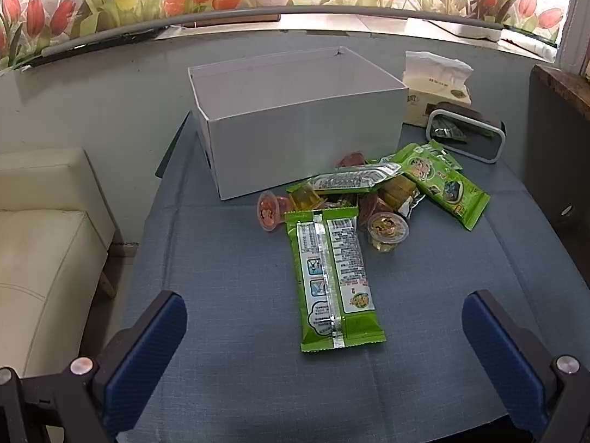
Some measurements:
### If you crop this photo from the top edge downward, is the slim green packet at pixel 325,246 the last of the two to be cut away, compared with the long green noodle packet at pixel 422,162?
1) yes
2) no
1)

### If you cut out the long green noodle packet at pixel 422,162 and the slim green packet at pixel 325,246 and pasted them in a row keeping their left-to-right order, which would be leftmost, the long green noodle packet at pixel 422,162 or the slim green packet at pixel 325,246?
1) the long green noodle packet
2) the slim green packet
2)

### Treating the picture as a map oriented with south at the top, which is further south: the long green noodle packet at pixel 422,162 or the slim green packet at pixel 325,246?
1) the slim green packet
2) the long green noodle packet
2)

